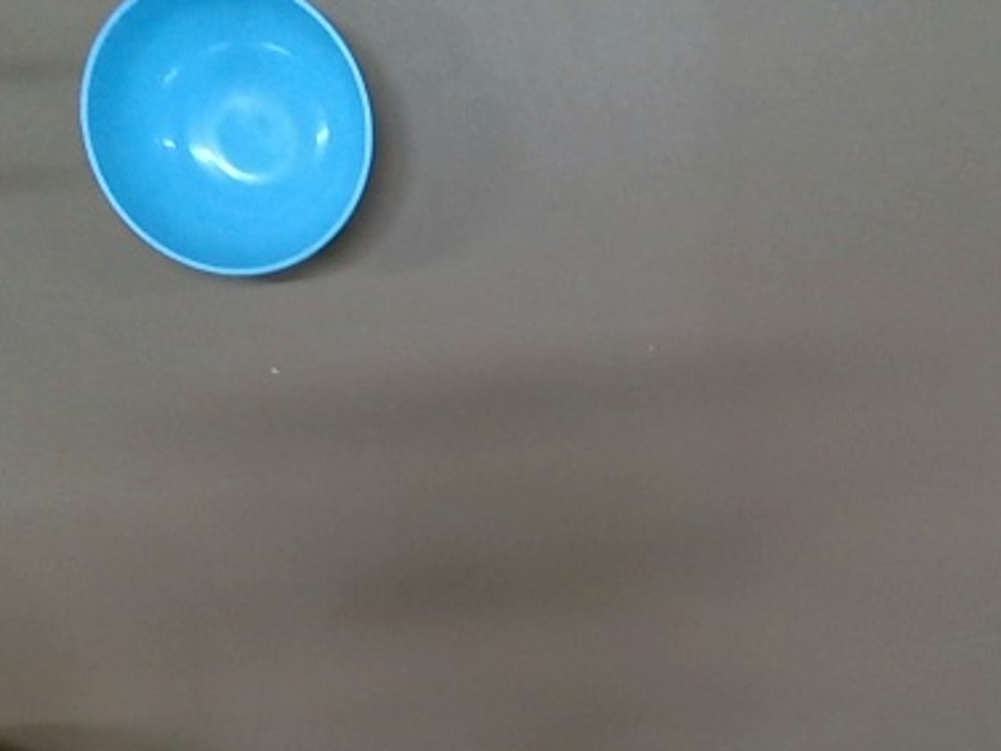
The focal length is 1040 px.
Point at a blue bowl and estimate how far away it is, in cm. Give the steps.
Pixel: (224, 99)
Edges: (103, 183), (350, 59)
Span in pixels = √((350 − 103)² + (183 − 59)²) = 276 px
Physical span ≈ 13.0 cm
Depth = focal length × physical span / span in pixels = 1040 × 13.0 / 276 = 49.0 cm
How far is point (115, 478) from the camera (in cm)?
58.0
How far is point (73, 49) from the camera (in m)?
0.509
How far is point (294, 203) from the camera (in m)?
0.518
